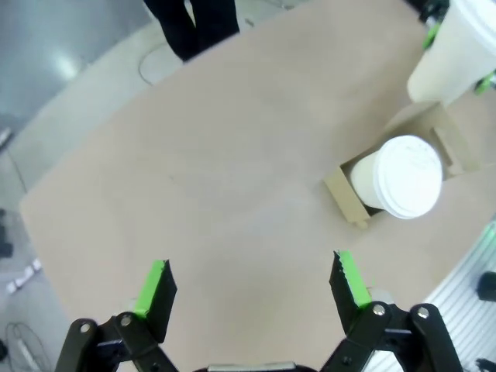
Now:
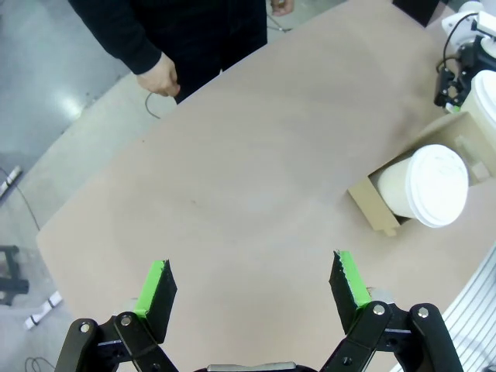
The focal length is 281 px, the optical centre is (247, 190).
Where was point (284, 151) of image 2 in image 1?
[266, 134]
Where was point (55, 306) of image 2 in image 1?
[37, 271]
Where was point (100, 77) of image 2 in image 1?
[96, 42]
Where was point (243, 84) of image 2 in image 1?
[232, 62]
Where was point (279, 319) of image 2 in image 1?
[247, 300]
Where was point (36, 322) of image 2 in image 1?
[18, 287]
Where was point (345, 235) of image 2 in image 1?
[319, 224]
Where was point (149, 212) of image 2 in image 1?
[129, 185]
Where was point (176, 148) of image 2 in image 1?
[159, 123]
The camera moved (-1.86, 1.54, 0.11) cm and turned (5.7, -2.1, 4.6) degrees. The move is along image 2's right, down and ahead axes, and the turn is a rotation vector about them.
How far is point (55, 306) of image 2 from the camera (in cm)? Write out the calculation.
In image 1: (37, 271)
Lens distortion: too large to triangulate
Depth ≈ 134.9 cm
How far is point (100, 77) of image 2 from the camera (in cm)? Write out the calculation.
In image 1: (96, 42)
Lens distortion: too large to triangulate
Depth ≈ 170.4 cm
